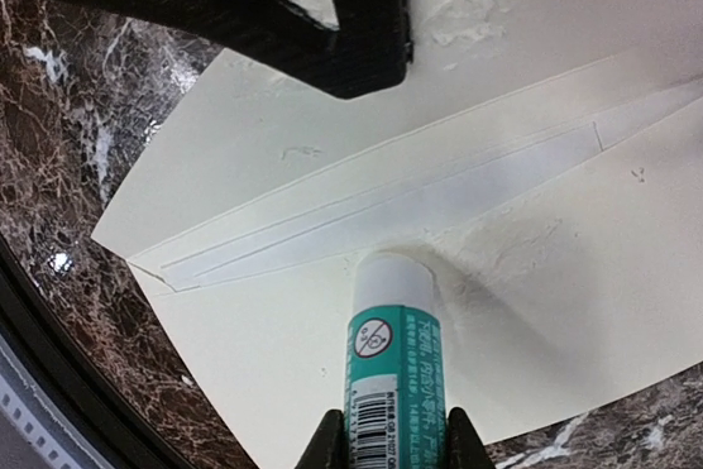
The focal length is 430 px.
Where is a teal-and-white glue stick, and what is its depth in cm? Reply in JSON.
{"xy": [395, 367], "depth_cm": 8.7}
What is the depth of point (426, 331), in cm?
9.5
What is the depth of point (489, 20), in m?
0.105
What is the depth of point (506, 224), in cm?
11.7
